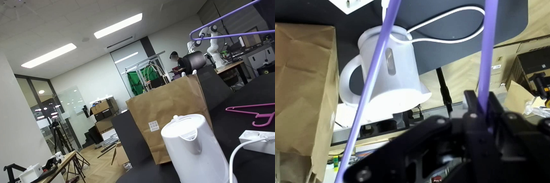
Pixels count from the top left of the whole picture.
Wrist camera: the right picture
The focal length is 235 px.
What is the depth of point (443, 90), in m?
0.99
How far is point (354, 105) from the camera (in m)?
0.50
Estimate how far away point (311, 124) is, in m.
0.38
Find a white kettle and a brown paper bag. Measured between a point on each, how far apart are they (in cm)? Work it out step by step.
White kettle: at (404, 74), depth: about 50.7 cm
Brown paper bag: at (292, 95), depth: about 37.7 cm
Gap in the image plane: about 16.5 cm
Depth gap = 50.7 - 37.7 = 13.0 cm
Straight-line distance = sqrt(gap in the image plane^2 + depth gap^2) = sqrt(16.5^2 + 13.0^2) = 21.0 cm
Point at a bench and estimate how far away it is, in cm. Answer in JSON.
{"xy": [509, 6], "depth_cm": 60.5}
